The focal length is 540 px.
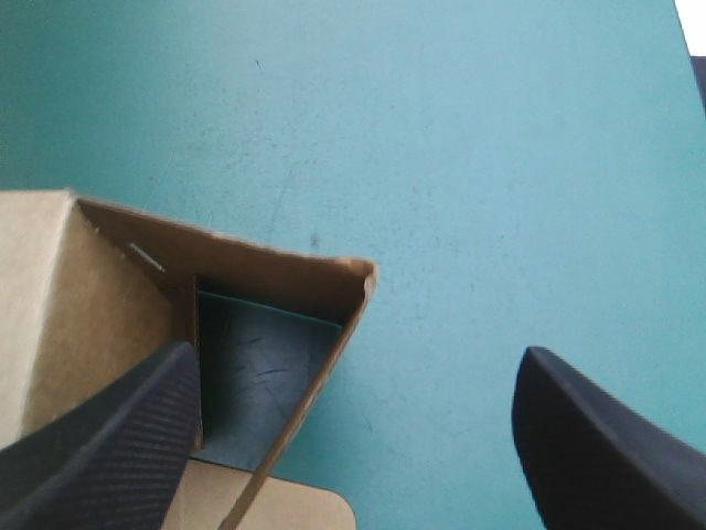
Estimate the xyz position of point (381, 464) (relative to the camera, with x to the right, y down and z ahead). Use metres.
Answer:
(0.018, 0.138, 0.335)

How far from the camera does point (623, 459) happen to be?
0.078m

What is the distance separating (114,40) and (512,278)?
0.336 meters

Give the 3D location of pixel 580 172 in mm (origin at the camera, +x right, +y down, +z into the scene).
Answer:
(172, -50, 413)

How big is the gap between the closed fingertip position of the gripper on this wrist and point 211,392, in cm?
24.1

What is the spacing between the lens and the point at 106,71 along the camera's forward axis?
0.397 metres

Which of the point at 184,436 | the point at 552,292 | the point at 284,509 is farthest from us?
the point at 552,292

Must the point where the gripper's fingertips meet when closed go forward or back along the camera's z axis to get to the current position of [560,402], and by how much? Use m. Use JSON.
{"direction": "back", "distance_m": 0.024}

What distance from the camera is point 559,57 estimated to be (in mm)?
443

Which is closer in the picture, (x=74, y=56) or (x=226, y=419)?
(x=226, y=419)

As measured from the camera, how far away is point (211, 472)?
0.324m

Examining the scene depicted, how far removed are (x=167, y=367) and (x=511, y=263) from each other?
317mm

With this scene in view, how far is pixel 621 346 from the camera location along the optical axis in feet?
1.230

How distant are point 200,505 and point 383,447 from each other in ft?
0.367

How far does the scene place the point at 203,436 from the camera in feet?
1.081

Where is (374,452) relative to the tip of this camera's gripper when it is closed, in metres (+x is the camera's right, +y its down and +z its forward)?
(0.013, 0.099, 0.214)

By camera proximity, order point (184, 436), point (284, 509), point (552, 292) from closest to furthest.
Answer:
point (184, 436)
point (284, 509)
point (552, 292)

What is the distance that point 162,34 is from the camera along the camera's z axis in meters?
0.411

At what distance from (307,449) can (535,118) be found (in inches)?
11.51

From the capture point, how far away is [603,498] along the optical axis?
84mm

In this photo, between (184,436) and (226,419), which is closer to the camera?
(184,436)

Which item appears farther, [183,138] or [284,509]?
[183,138]

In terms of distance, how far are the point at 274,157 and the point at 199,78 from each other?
3.27 inches

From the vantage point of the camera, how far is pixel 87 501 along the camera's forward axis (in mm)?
74

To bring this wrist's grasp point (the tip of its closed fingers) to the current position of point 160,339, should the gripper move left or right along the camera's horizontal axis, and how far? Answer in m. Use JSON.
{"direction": "left", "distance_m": 0.114}

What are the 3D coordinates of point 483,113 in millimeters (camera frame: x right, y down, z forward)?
(101, -97, 420)

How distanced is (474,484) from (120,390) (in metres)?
0.296
